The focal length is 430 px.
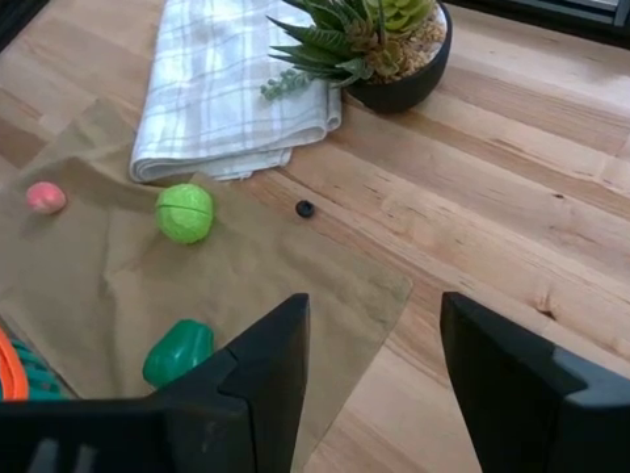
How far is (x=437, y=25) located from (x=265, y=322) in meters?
0.314

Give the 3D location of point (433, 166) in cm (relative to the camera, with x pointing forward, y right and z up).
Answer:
(35.0, 9.9, 5.8)

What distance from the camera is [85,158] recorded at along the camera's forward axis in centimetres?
44.8

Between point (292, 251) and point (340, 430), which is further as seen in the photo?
point (292, 251)

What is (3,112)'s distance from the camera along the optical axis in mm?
563

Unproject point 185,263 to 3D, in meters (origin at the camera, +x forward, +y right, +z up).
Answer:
(0.386, -0.115, -0.024)

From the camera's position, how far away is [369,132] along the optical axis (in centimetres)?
38.2

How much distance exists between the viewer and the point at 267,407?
0.221 ft

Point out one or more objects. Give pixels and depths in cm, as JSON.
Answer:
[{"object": "light green ball", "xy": [185, 214], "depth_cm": 36.3}]

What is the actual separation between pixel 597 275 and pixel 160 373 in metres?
0.313

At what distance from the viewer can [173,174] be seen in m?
0.419

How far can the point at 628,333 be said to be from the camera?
0.864 feet

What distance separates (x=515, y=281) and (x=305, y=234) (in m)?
0.168

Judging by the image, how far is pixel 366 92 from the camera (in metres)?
0.339

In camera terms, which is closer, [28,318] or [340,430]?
[340,430]

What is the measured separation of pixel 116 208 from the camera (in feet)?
1.425

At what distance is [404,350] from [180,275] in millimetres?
206

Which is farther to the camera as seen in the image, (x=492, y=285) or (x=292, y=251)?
(x=292, y=251)
